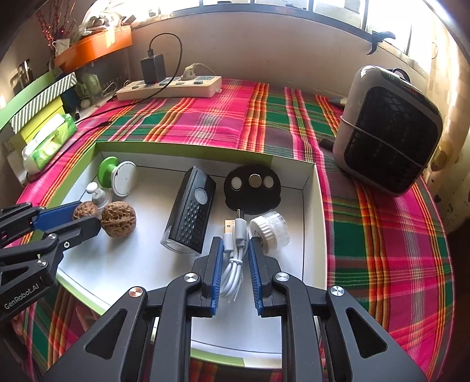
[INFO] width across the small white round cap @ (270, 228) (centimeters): 2
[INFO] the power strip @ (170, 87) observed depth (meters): 0.29
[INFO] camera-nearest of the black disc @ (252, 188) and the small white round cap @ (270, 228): small white round cap
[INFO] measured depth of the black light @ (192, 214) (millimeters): 122
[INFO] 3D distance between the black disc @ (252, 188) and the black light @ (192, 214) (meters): 0.05
